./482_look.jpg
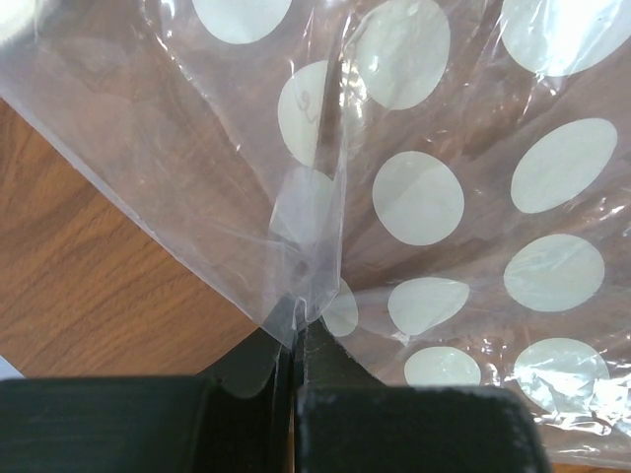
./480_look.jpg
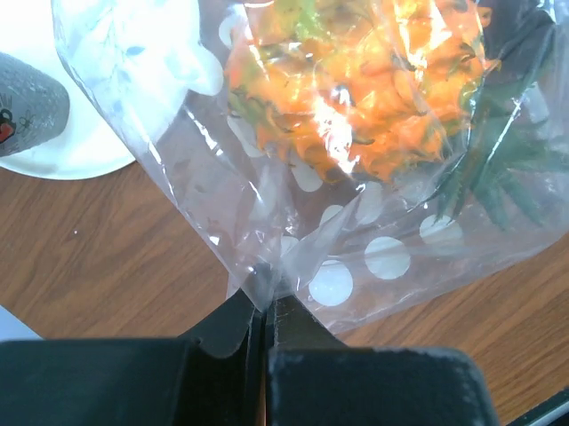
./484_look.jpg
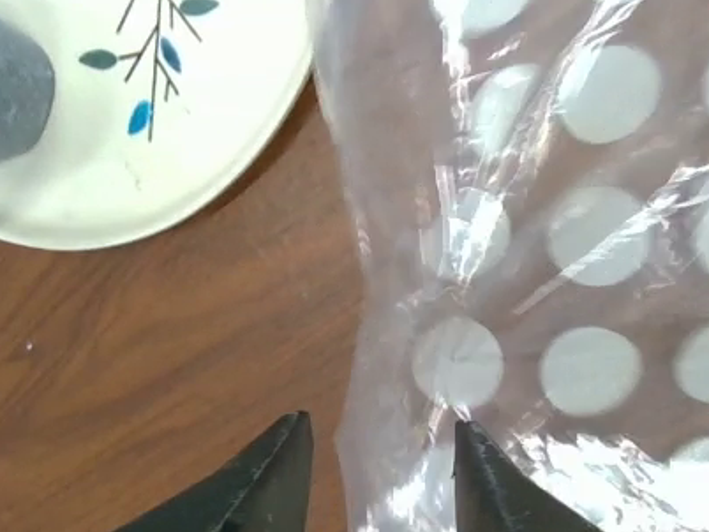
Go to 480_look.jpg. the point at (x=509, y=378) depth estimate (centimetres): 30
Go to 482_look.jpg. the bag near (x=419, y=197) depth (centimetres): 13
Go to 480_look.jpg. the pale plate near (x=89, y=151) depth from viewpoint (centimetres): 25
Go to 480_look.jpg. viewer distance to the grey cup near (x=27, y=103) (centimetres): 19
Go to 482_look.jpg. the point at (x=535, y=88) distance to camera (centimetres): 11
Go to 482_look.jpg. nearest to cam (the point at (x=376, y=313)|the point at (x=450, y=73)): point at (x=450, y=73)
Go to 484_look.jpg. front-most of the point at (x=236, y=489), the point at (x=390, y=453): point at (x=236, y=489)
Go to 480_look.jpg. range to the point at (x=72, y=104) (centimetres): 24
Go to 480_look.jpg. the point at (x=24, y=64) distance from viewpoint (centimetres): 21
